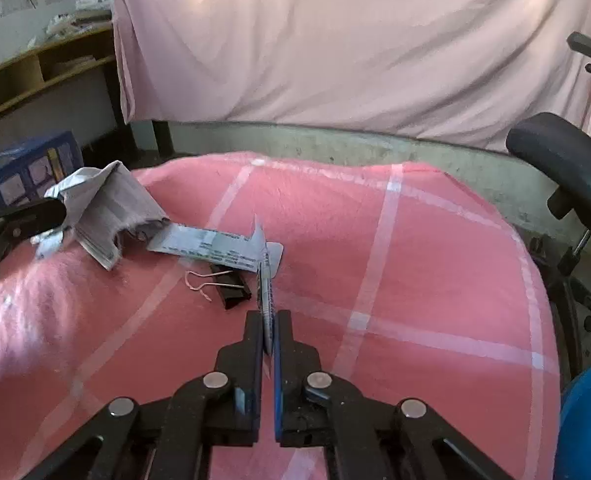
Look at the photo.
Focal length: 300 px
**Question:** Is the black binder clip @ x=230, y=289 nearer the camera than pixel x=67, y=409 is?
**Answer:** no

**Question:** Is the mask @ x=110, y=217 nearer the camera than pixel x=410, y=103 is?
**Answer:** yes

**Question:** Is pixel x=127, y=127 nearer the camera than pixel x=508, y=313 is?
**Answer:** no

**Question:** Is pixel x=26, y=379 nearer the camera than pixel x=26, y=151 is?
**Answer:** yes

